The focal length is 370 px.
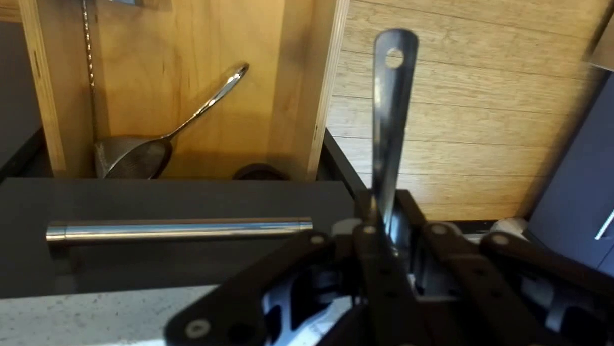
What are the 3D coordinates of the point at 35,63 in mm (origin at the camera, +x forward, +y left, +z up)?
(316, 229, 92)

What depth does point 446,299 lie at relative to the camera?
0.315 feet

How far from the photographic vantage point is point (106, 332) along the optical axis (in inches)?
7.64

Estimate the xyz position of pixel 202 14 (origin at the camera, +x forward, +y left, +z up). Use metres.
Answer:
(0.402, 0.114, 0.172)

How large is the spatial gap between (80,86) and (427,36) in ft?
3.297

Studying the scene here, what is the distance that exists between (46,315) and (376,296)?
194mm

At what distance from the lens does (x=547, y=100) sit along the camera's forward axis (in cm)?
135.5

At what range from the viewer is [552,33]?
120.6cm

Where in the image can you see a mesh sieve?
[142,157]

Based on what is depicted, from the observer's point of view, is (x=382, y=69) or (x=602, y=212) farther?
(x=602, y=212)

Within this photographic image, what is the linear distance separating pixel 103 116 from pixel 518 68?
1303 mm

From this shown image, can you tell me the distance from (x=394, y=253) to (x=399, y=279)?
1.3cm

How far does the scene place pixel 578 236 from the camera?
140.4 cm

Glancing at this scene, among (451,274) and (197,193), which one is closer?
(451,274)

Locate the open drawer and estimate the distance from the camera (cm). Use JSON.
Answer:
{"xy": [201, 36], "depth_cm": 41.4}

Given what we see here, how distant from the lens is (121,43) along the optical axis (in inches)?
15.67

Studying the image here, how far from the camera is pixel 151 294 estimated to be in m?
0.219

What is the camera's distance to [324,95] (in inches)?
15.49

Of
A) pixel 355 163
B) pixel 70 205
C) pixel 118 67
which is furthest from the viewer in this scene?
pixel 355 163
